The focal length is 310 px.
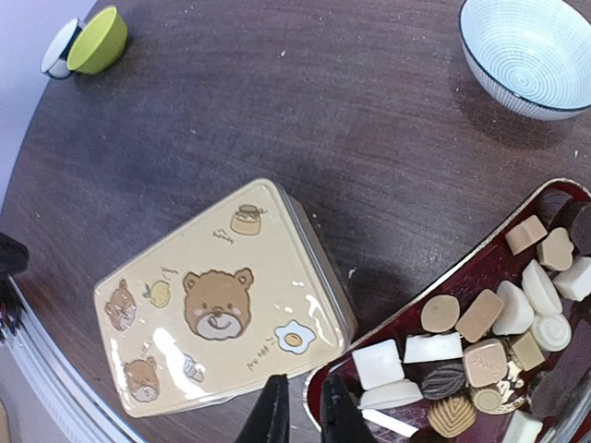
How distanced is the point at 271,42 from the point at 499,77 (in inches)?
8.24

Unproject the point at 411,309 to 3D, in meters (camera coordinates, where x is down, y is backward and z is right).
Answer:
(0.056, -0.179, 0.068)

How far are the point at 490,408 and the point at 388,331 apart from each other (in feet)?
0.29

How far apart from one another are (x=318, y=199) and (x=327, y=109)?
0.07 meters

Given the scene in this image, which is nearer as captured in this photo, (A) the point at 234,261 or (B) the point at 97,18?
(A) the point at 234,261

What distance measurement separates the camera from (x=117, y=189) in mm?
309

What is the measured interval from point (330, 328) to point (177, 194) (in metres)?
0.19

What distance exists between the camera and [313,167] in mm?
235

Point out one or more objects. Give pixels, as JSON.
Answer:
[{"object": "green cup", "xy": [97, 41]}]

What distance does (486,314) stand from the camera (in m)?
0.16

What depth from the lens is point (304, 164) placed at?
238 mm

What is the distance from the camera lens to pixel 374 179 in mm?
218

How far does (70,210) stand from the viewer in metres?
0.34

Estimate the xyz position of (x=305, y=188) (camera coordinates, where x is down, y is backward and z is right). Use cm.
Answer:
(-2.3, -23.4, 0.4)

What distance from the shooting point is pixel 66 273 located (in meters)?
0.32

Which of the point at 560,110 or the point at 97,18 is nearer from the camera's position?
the point at 560,110

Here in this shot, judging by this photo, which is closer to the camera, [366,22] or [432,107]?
[432,107]

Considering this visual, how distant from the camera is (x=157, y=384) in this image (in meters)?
0.19
